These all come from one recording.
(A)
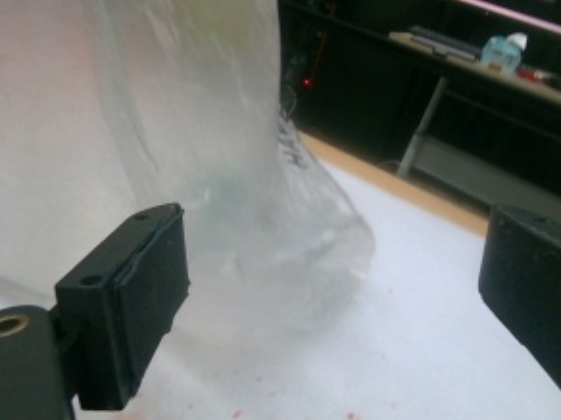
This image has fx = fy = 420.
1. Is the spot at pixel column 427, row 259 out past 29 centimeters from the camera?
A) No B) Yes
B
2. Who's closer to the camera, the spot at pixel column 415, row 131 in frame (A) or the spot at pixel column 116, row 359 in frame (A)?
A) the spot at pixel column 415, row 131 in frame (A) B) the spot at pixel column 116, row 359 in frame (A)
B
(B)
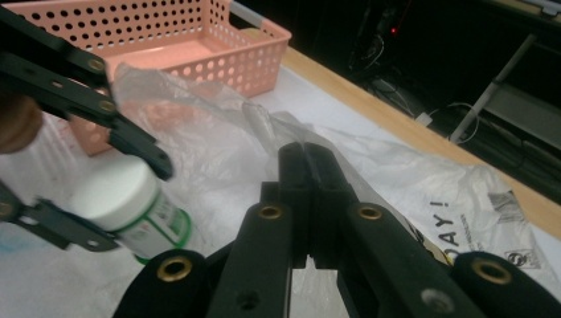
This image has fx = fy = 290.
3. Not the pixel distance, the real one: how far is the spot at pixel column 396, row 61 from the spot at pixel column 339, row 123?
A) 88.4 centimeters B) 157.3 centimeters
B
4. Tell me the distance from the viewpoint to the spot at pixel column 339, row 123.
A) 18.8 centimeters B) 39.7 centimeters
B
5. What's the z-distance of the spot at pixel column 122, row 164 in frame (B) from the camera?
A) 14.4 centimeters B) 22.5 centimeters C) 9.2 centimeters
A
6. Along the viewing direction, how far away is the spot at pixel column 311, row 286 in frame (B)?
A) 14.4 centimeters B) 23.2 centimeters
B
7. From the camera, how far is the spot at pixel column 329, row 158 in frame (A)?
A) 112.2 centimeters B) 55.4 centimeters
B
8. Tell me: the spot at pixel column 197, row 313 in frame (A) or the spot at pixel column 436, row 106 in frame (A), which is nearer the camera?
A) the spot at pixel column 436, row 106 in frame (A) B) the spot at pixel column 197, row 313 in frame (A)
B
